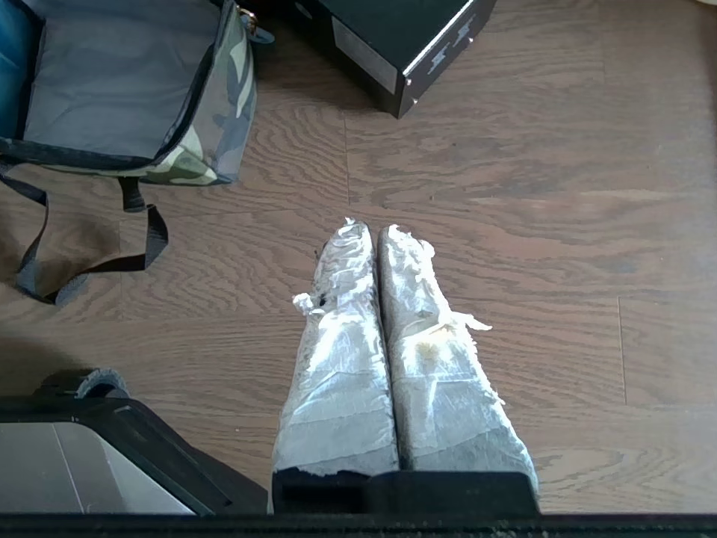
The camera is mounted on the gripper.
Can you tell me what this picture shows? Two gripper fingers wrapped in worn silver tape point across a wooden floor, with an open camouflage bag, a black box and a black and grey object around them.
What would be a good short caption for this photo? Silver-wrapped gripper over a wood floor
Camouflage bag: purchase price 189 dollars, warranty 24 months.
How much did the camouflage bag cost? The camouflage bag cost 189 dollars.
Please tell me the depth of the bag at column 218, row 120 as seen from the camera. About 50.0 centimeters.
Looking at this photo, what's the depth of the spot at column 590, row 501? About 57.9 centimeters.
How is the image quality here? A bit soft, with bright glare spots
